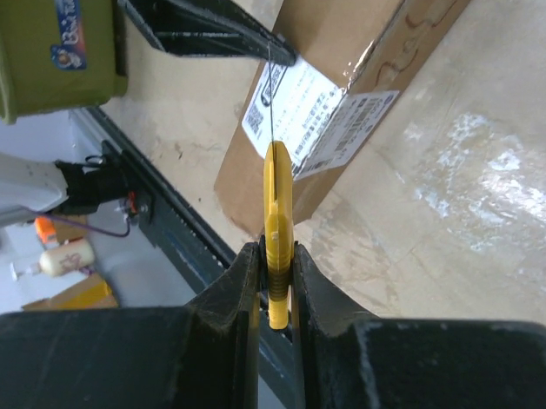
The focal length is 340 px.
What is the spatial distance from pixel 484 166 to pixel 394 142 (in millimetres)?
65

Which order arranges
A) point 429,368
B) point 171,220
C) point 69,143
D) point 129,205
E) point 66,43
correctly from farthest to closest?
point 69,143 > point 129,205 > point 171,220 > point 66,43 > point 429,368

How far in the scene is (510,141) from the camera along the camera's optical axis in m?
0.206

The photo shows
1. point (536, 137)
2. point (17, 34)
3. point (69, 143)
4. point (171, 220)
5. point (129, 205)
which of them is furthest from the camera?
point (69, 143)

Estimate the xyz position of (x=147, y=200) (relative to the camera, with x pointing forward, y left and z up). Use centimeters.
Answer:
(60.1, 21.9, 0.8)

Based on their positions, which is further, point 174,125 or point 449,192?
point 174,125

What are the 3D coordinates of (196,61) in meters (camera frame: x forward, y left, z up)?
(0.408, 0.090, 0.170)

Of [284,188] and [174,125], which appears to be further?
[174,125]

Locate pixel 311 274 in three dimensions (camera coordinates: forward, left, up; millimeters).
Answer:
(104, -12, -21)

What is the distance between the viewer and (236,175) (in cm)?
28.2

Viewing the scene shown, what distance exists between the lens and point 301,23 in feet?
0.657

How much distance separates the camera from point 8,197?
1.517 feet

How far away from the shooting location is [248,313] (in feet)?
0.258

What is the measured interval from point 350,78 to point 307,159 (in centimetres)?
6.0

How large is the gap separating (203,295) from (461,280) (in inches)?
9.10

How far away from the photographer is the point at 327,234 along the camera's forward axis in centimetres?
33.8

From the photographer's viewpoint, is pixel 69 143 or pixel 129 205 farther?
pixel 69 143

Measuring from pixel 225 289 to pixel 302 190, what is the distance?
0.606 feet

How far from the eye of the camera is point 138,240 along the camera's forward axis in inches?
27.60

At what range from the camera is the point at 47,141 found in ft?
2.630

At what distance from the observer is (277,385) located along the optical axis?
1.547 ft

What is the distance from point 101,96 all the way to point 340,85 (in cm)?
46.6

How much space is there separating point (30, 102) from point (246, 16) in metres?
0.413
